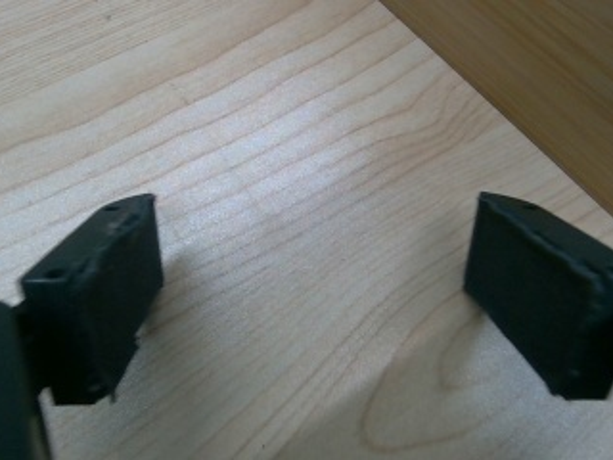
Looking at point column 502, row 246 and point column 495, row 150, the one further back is point column 495, row 150.
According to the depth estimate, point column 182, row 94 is 12.3 centimetres from the camera.
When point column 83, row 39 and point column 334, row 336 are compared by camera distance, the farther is point column 83, row 39.
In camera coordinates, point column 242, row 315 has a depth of 9.7 centimetres.
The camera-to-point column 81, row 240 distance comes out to 7.1 centimetres.
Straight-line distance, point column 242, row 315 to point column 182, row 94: 7.0 centimetres.
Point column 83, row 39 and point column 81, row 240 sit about 9.3 centimetres from each other.
